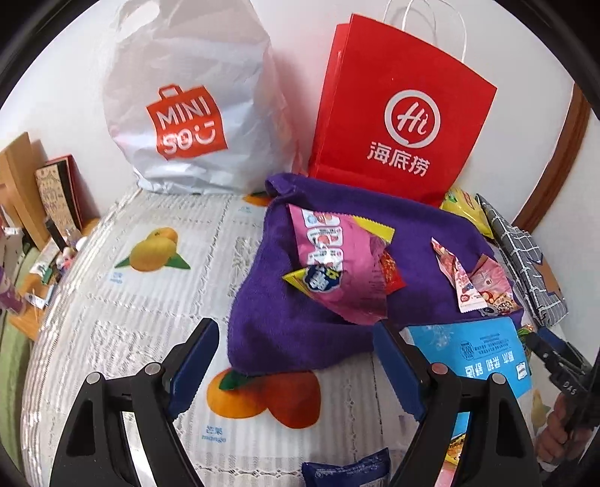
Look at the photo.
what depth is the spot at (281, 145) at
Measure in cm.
26.8

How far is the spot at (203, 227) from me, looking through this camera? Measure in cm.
24.4

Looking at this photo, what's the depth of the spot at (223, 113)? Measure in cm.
20.2

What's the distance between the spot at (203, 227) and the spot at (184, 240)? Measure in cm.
2.7

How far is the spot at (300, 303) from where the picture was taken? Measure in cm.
16.2

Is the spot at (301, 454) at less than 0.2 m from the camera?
Yes

